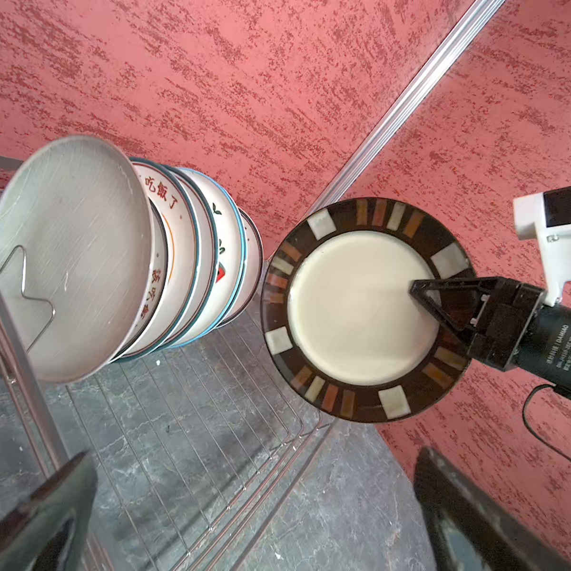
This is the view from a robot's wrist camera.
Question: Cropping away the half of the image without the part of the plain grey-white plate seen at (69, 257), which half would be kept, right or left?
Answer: left

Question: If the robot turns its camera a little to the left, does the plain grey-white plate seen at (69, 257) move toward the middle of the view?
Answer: yes

